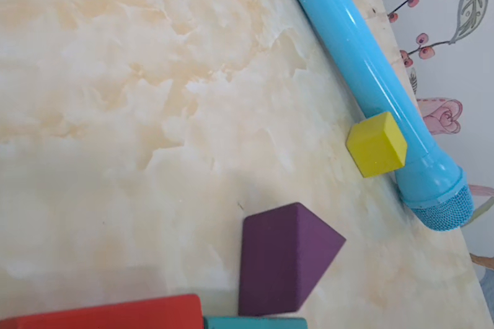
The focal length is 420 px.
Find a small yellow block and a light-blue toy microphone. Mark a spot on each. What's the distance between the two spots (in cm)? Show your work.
Small yellow block: pixel (377, 142), depth ≈ 28.9 cm
Light-blue toy microphone: pixel (364, 78), depth ≈ 31.2 cm
Offset in the image plane ≈ 4.4 cm
Depth offset = 31.2 − 28.9 = 2.3 cm
Distance = √(offset in the image plane² + depth offset²) = √(4.4² + 2.3²) = 5.0 cm
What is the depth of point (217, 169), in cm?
18.8
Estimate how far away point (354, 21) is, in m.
0.306
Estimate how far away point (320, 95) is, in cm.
29.7
